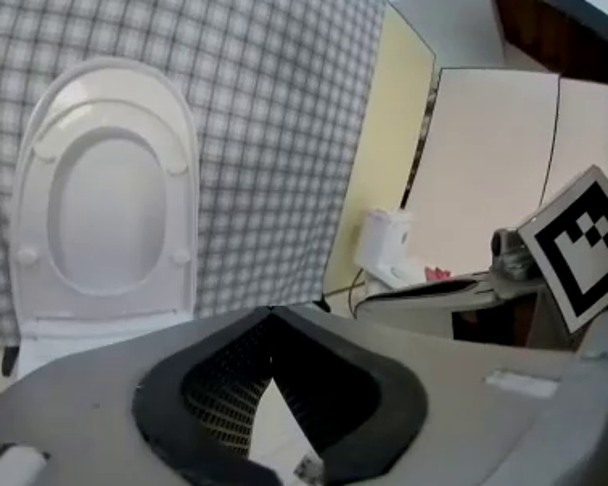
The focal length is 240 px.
Q: distance the spot at <139, 13> and the spot located at <108, 198>
Measure in m. A rough figure will do.
A: 0.50 metres
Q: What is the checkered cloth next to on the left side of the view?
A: It's right behind and beside the white toilet seat.
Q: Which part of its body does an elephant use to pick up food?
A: An elephant picks up food with its trunk.
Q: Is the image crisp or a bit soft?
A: It's a bit soft, with fine detail smeared, though the main objects are still easy to make out.
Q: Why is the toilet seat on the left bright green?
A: It isn't green, it's white.
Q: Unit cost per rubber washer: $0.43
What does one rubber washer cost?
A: $0.43 each
